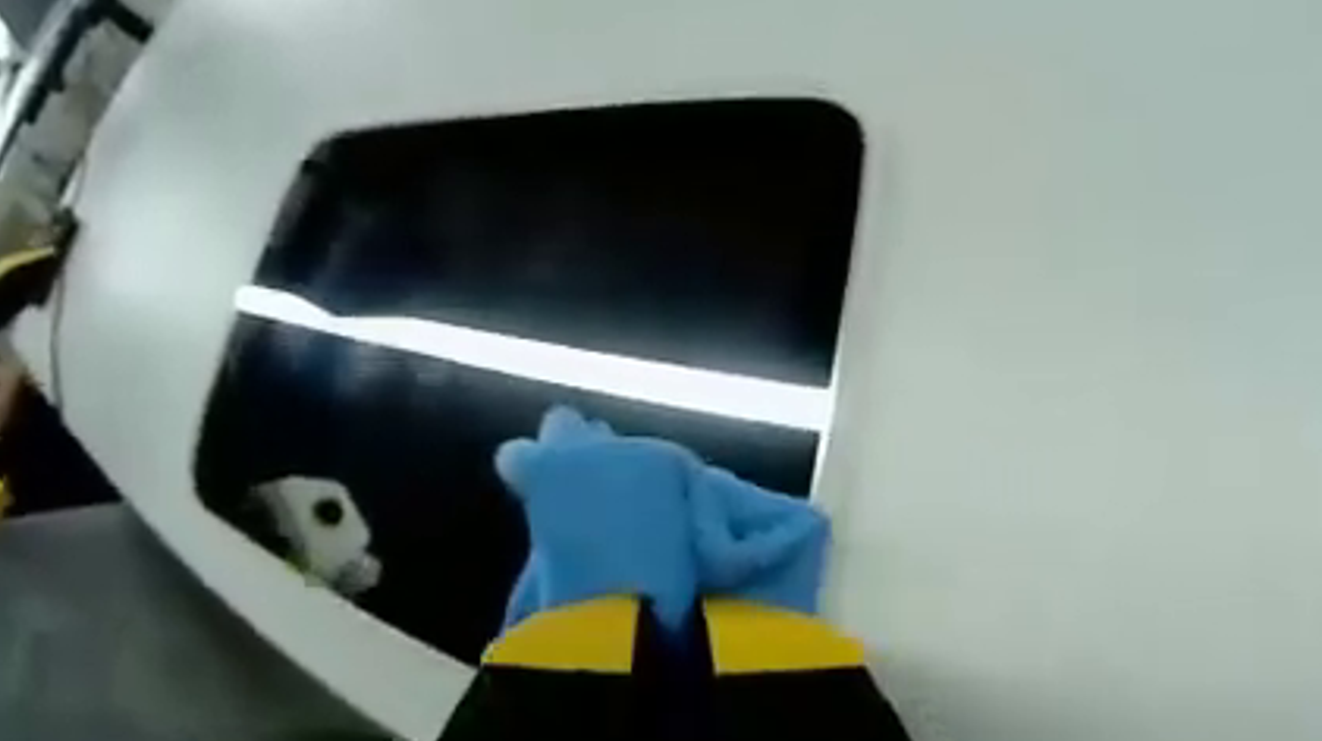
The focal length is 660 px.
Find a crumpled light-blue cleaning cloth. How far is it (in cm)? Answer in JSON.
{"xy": [654, 522], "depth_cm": 11.2}
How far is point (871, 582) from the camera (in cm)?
11.8
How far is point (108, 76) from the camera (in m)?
2.077
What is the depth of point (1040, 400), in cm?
11.8
